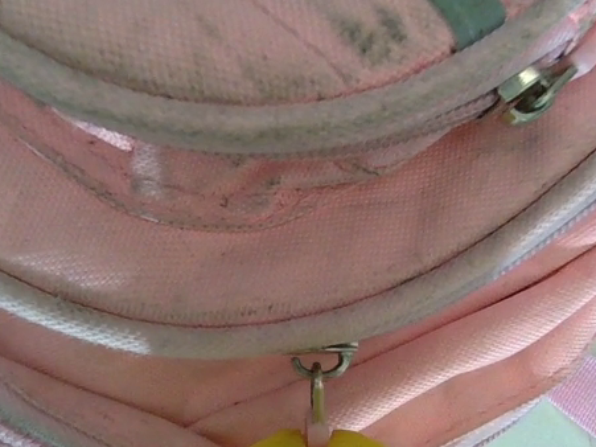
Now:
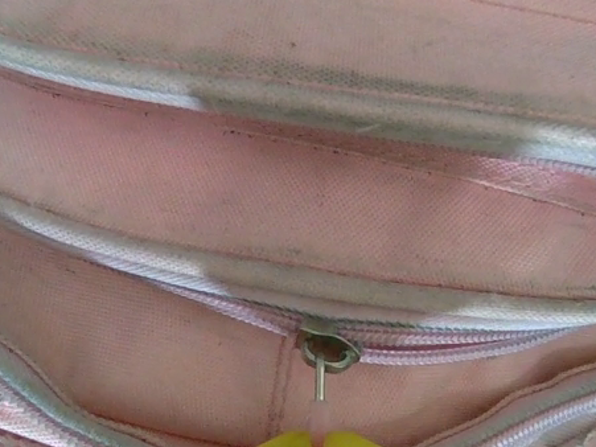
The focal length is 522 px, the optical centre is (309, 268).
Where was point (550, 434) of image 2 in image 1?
out of view
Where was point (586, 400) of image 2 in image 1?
out of view
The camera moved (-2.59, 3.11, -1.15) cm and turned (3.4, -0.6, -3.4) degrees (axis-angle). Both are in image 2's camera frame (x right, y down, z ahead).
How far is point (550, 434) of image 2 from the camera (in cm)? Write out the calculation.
Match in image 1: out of view, so can't triangulate
Depth by eye ≈ 11.7 cm
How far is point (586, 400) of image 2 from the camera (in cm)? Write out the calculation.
Match in image 1: out of view, so can't triangulate
Depth by eye ≈ 11.5 cm
